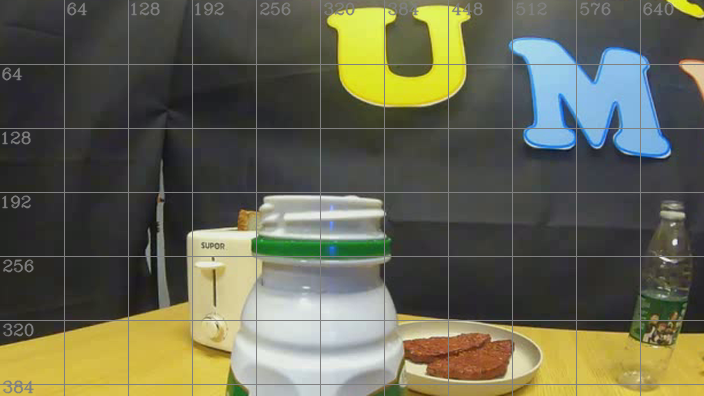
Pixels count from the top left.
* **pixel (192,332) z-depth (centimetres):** 39.9
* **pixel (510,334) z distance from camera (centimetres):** 39.7
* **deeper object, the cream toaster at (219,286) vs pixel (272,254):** cream toaster at (219,286)
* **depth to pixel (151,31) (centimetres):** 83.5
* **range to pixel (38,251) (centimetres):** 56.9
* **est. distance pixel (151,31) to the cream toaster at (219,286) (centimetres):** 88.6
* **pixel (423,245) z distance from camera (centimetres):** 73.8
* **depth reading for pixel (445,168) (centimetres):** 74.8
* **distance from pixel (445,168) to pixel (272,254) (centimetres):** 69.3
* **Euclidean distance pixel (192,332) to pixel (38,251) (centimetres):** 48.5
